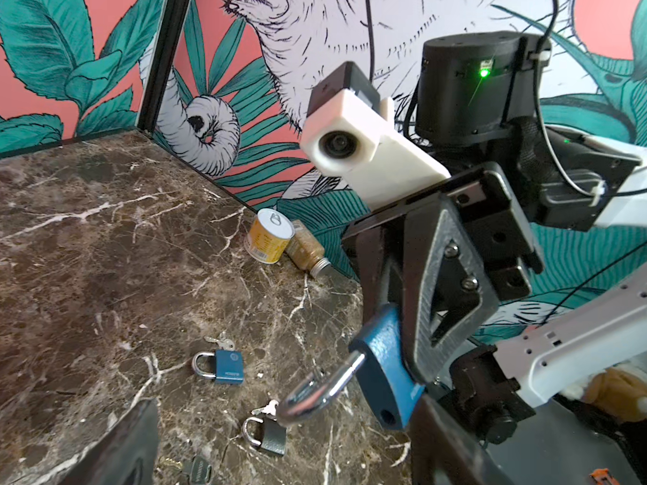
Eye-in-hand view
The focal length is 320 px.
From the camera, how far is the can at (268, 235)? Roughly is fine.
55 cm.
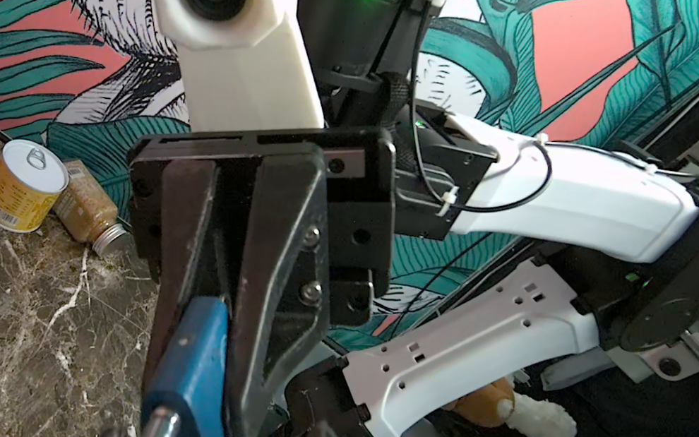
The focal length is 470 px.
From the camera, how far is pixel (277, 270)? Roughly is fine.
13 cm.
